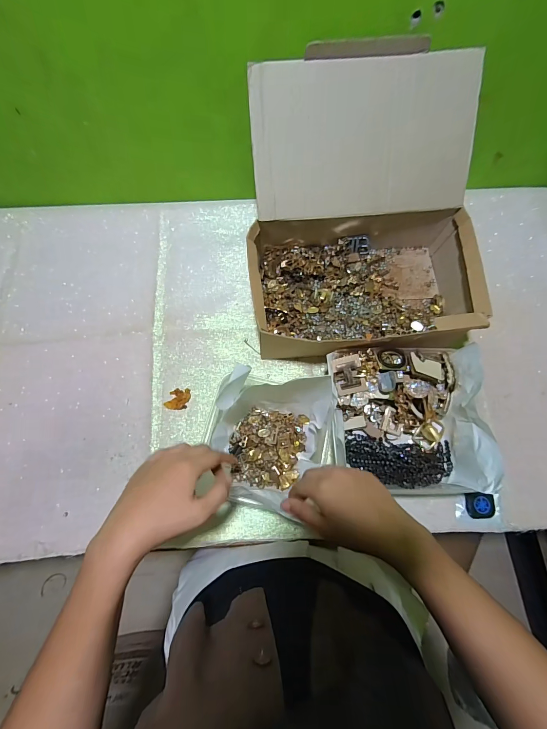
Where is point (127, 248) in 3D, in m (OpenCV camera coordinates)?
(-0.267, -0.212, 0.593)

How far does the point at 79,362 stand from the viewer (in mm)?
532

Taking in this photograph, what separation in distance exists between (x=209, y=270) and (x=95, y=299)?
20.1 cm

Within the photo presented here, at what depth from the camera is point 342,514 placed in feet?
0.992

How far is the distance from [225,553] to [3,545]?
309 mm

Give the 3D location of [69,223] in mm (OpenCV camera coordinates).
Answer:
(-388, -269, 618)

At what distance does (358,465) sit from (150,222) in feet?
1.844

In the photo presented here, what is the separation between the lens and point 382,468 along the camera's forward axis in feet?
1.448

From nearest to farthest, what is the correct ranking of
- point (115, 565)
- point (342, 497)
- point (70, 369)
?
point (115, 565)
point (342, 497)
point (70, 369)

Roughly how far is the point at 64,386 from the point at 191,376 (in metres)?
0.204

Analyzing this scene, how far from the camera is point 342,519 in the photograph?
0.302 m

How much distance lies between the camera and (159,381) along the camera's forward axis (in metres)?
0.518

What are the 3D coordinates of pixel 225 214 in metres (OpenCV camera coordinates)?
(-0.091, -0.283, 0.613)

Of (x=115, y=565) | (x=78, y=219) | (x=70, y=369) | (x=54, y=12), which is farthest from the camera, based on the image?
(x=78, y=219)

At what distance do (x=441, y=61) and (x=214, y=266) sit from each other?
42.2cm

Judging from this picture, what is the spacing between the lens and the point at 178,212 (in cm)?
61.9

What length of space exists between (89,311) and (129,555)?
427mm

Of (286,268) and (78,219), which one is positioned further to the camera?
(78,219)

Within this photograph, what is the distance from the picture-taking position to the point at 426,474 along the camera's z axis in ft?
1.447

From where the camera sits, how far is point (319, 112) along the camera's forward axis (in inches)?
17.98

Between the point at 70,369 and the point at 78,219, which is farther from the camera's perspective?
the point at 78,219

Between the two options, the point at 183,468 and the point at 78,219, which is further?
the point at 78,219

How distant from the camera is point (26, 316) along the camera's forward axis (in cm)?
54.9
